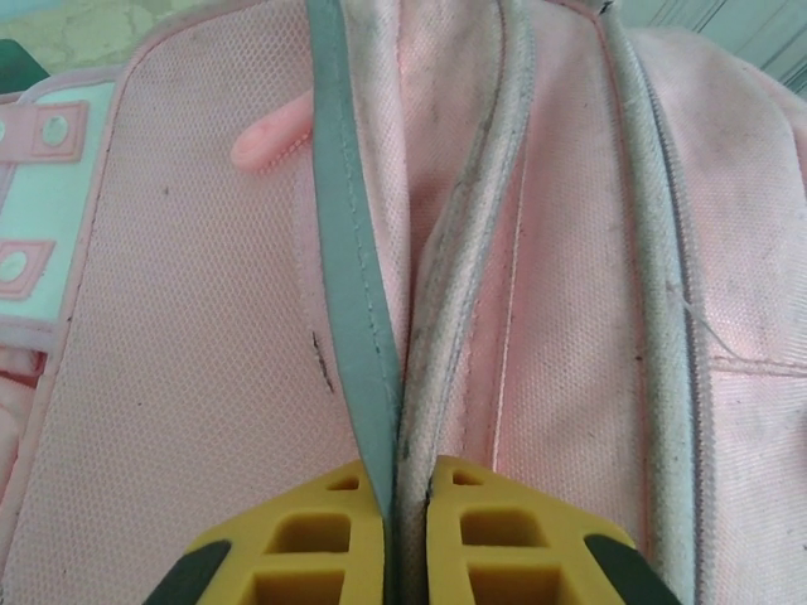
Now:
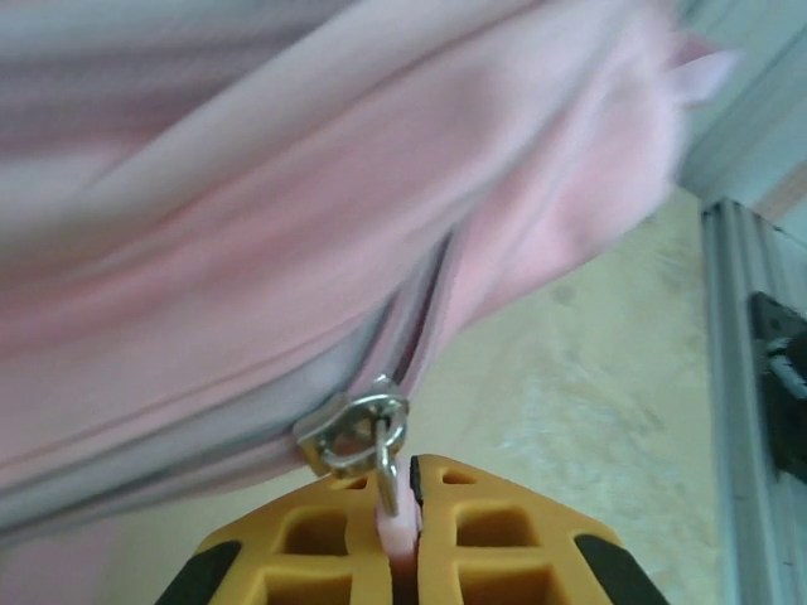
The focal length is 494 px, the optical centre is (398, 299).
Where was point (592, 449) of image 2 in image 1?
out of view
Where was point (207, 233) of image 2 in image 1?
out of view
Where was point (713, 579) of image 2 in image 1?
out of view
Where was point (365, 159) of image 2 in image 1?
out of view
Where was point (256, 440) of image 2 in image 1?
out of view
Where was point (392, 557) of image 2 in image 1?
on the gripper
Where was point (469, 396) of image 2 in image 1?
hidden
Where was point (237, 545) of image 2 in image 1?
on the gripper
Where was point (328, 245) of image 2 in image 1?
out of view
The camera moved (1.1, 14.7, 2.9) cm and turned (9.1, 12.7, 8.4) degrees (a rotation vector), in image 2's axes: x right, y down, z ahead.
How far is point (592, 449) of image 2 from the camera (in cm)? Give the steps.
Same point in image 1: out of view, so can't triangulate
Depth ≈ 26.8 cm
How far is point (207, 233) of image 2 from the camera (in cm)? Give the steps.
Same point in image 1: out of view, so can't triangulate
Depth ≈ 6.7 cm
